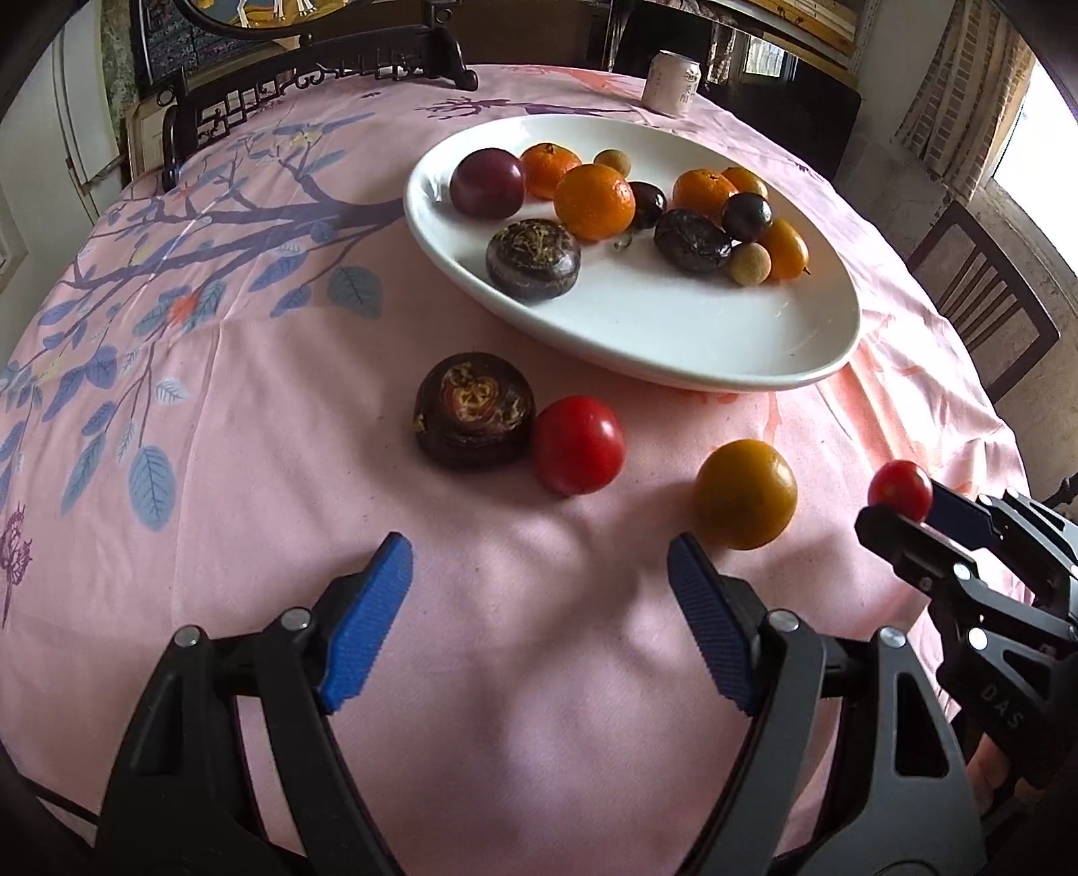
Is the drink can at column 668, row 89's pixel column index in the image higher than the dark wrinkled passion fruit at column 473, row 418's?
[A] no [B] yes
[B]
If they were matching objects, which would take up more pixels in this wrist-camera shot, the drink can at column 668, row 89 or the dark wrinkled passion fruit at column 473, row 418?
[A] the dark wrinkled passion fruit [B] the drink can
[A]
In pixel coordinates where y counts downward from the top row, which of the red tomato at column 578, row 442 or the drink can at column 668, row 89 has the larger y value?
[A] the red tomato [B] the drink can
[A]
